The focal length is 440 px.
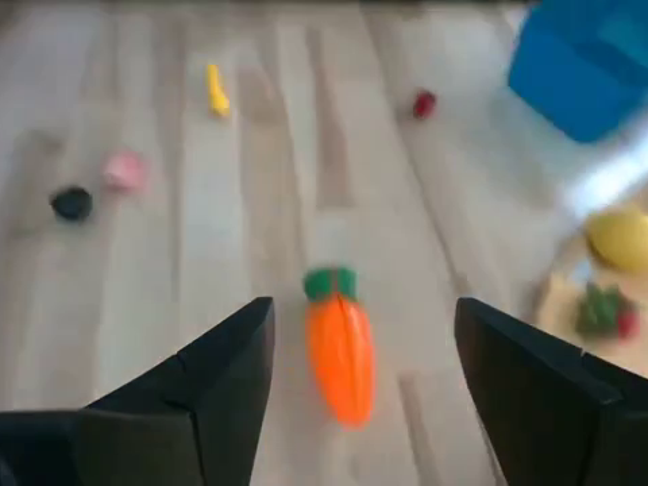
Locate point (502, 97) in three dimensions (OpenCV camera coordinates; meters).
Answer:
(0.174, -0.141, 0.419)

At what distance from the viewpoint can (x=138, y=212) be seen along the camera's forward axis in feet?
1.046

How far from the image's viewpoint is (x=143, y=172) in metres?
0.339

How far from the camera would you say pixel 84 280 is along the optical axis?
28.8 cm

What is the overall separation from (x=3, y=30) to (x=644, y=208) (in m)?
0.598

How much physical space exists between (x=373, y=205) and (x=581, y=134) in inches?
8.19

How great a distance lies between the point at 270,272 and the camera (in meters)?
0.301

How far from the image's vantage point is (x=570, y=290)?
11.72 inches

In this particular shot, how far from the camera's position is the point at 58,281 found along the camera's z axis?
28.6cm

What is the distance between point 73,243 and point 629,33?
22.88 inches

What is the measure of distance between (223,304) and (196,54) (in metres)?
0.262

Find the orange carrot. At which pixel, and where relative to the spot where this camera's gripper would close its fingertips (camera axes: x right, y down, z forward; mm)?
(340,347), offset (-4, 39, 132)

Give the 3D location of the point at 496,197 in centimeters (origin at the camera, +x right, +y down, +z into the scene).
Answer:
(14.0, -3.7, 35.2)

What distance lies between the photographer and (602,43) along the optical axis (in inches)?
19.04

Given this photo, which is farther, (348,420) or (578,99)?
(578,99)

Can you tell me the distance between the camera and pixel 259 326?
0.287ft

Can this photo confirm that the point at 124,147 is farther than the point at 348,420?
Yes

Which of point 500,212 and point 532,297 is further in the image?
point 500,212
